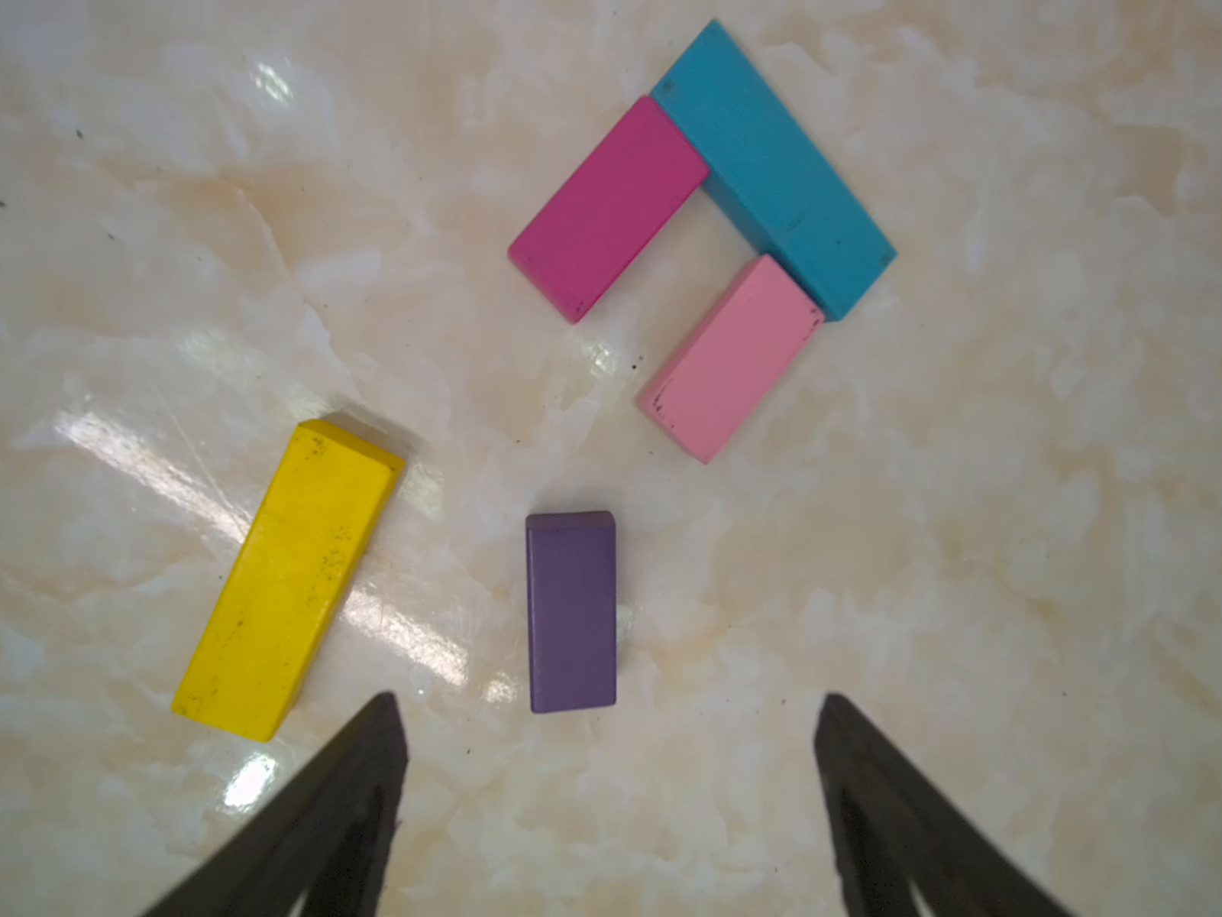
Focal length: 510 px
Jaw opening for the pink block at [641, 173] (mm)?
Edge to edge, the pink block at [641, 173] spans 29 millimeters.
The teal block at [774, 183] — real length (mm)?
At full length, the teal block at [774, 183] measures close to 90 millimeters.
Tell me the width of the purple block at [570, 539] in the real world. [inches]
The purple block at [570, 539] has a width of 1.1 inches.
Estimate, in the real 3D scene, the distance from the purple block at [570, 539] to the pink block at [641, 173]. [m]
The real-world distance between the purple block at [570, 539] and the pink block at [641, 173] is approximately 0.108 meters.
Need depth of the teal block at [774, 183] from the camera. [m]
In this image, the depth of the teal block at [774, 183] is roughly 0.163 meters.
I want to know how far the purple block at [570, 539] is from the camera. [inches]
The purple block at [570, 539] sits 6.5 inches from the camera.
